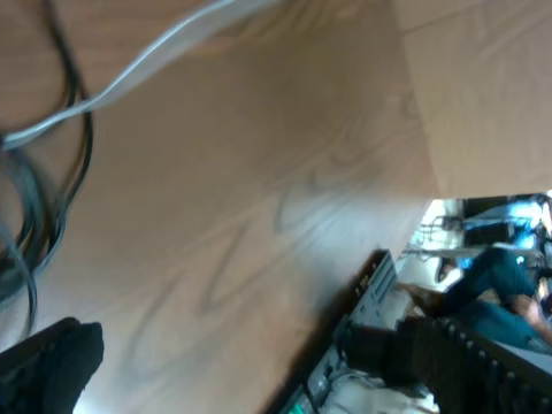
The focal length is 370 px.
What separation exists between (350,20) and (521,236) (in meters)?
3.273

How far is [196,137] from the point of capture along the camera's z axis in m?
0.379

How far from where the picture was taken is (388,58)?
763 mm

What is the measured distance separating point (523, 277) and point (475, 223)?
5.267 feet

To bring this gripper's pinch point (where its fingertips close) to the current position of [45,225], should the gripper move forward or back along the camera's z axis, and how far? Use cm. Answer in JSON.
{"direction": "forward", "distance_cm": 17.2}

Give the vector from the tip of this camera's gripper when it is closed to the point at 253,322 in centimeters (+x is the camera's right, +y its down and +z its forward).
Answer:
(-2.1, 9.9, 33.2)

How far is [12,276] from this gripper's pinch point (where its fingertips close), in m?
0.237

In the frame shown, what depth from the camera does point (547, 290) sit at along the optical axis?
2.006m

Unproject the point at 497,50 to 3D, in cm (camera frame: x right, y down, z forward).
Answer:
(43.3, -30.8, 74.6)

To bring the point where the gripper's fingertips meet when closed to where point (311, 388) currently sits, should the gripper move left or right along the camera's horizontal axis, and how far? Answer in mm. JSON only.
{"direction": "right", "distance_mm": 48}

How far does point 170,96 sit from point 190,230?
0.133 m

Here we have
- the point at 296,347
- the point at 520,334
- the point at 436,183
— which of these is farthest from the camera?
the point at 520,334

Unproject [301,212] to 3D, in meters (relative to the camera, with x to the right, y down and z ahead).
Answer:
(0.034, 0.007, 0.511)

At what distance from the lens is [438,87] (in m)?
0.834

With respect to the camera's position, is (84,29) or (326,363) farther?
(326,363)

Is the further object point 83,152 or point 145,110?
point 145,110

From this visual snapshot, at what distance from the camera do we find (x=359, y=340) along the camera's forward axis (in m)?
0.507

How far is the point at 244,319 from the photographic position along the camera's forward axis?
41.8cm

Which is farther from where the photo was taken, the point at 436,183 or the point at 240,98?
the point at 436,183

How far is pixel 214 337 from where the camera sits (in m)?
0.383

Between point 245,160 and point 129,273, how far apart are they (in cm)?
18.4

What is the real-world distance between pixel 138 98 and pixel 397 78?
621 millimetres

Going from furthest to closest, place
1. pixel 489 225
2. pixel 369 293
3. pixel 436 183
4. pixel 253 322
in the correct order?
pixel 489 225 > pixel 436 183 > pixel 369 293 > pixel 253 322

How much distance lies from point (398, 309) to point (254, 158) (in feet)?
1.236

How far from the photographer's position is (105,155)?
0.306 meters

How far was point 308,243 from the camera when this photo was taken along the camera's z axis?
0.519 m

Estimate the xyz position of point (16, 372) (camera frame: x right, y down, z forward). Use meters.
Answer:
(-0.047, 0.030, 0.066)
